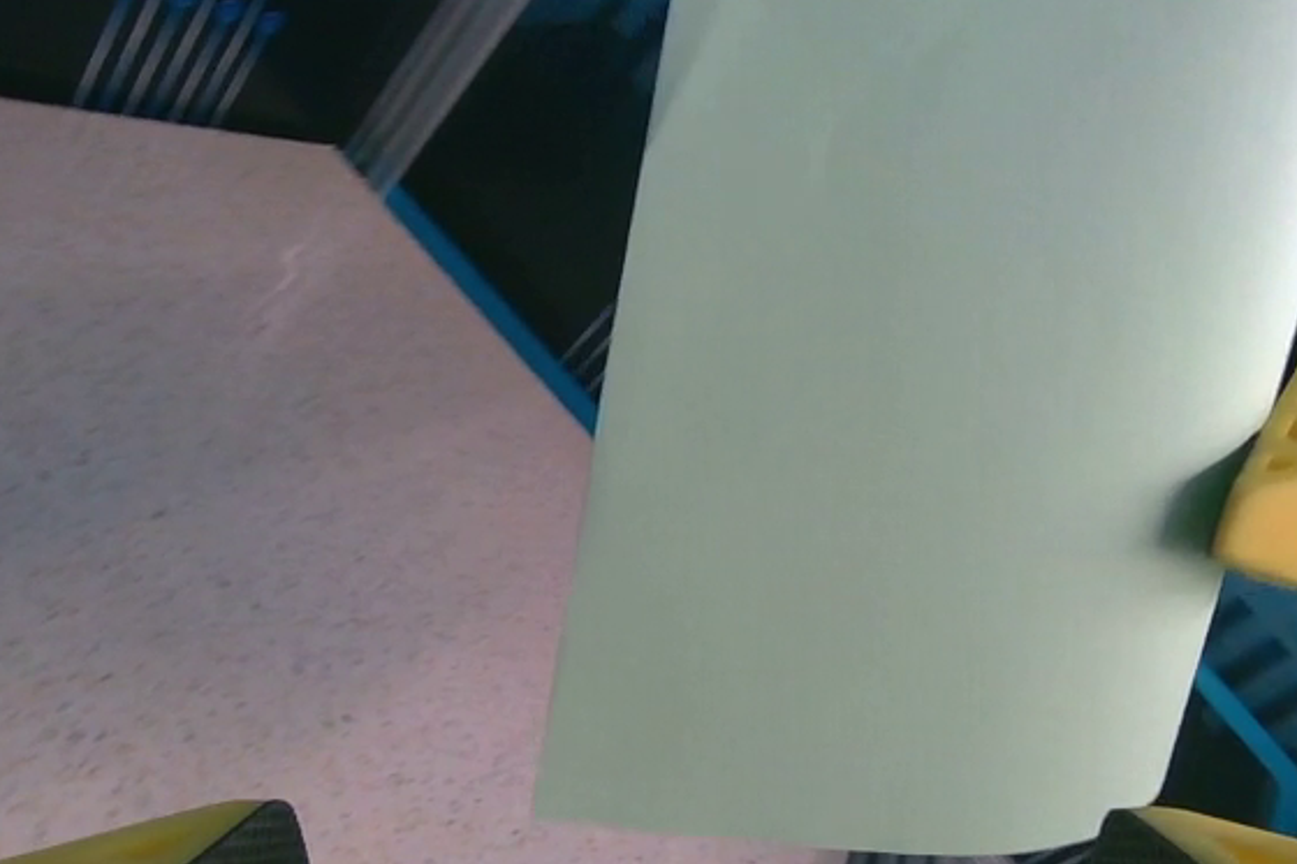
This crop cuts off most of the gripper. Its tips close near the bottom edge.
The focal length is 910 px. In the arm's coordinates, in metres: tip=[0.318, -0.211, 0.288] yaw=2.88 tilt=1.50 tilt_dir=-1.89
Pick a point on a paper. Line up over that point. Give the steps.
Paper: at (978, 225)
Where the gripper would land: below the image
Offset right in the image: about 0.004 m
Offset up in the image: about 0.083 m
Image right, in the arm's axes = (cos(yaw), sin(yaw)) = (cos(2.88), sin(2.88)) = (-0.966, 0.259)
Image up, in the arm's axes = (-sin(yaw), cos(yaw)) = (-0.259, -0.966)
Move = offset right * image right + offset up * image up = 0.004 * (-0.966, 0.259) + 0.083 * (-0.259, -0.966) = (-0.025, -0.079) m
Target = tip + move = (0.318, -0.211) + (-0.025, -0.079) = (0.293, -0.290) m
Length of the move = sqrt((-0.025)^2 + (-0.079)^2) = 0.083 m
Lined up before moving (within 0.02 m)? 0.083 >= 0.02, so no
